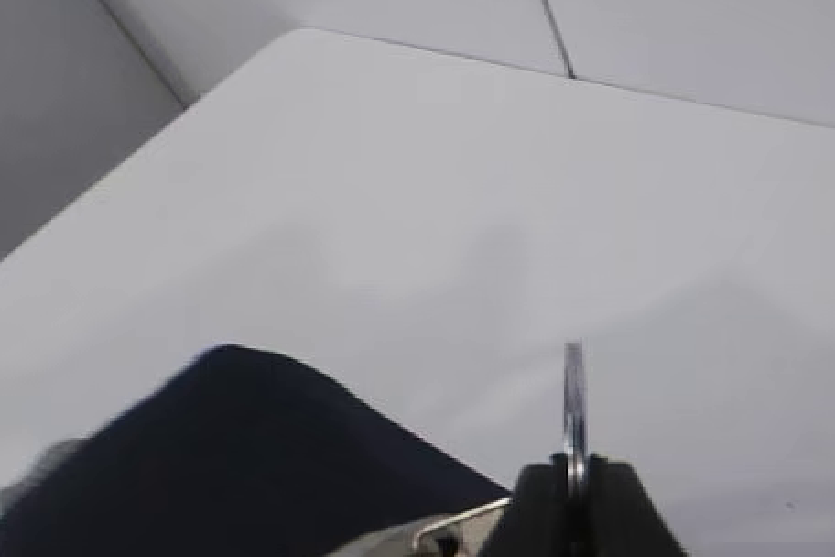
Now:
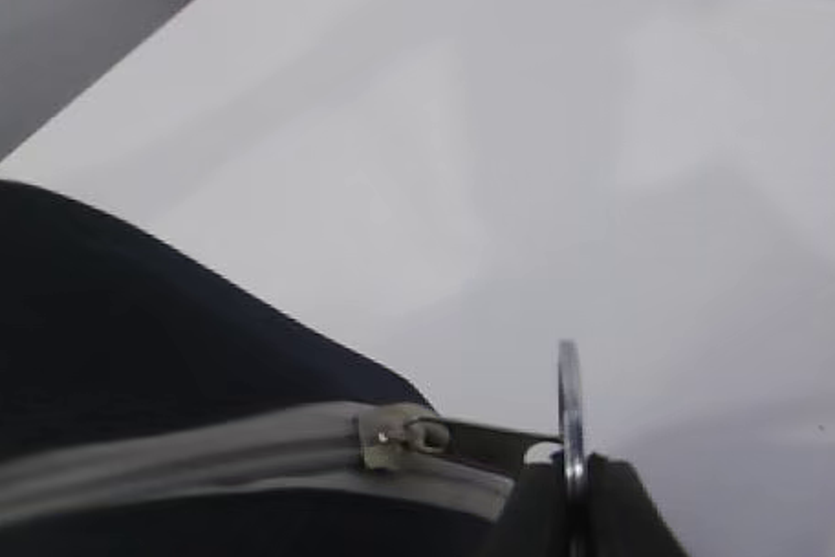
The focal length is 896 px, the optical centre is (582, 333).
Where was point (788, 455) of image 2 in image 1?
[778, 552]
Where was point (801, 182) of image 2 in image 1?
[777, 315]
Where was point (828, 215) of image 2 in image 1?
[801, 344]
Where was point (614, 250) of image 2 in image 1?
[618, 371]
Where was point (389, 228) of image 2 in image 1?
[412, 349]
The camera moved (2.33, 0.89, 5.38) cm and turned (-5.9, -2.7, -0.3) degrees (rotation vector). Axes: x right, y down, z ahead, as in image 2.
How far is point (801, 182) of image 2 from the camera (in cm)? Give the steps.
Same point in image 1: (777, 315)
Lens distortion: small
With the camera's turn undone = (777, 315) rotated by (5.9, 2.7, 0.3) degrees = (824, 223)
Shift in y = 223 − 182 = 41 px
Pixels from centre = 223 − 333 = -110 px
Depth = (focal length × move down − pixels from centre × move ahead) ÷ shift = (896 × 0.89 − (-110) × 5.38) ÷ 41 = (797.44 − (-591.8)) ÷ 41 = 1389.24 ÷ 41 = 33.9 cm
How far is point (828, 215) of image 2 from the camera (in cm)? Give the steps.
Same point in image 1: (801, 344)
Lens distortion: small
With the camera's turn undone = (801, 344) rotated by (5.9, 2.7, 0.3) degrees = (847, 252)
Shift in y = 252 − 215 = 37 px
Pixels from centre = 252 − 333 = -81 px
Depth = (focal length × move down − pixels from centre × move ahead) ÷ shift = (896 × 0.89 − (-81) × 5.38) ÷ 37 = (797.44 − (-435.78)) ÷ 37 = 1233.22 ÷ 37 = 33.3 cm
